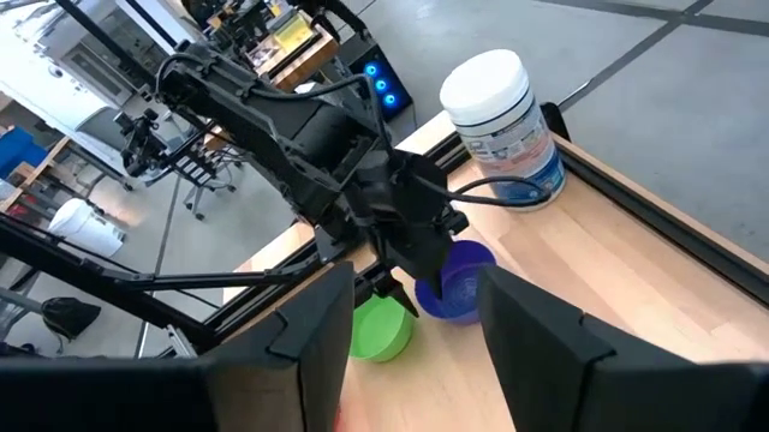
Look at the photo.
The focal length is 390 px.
What planar move lines the claw up with the labelled container at (487, 95), no forward motion (mm)? Roughly is fine.

You'd go 108 mm to the right and 28 mm up.

Would the hand remain short of the labelled container at (487, 95) following a 700 mm forward move along its axis? Return a boolean.

False

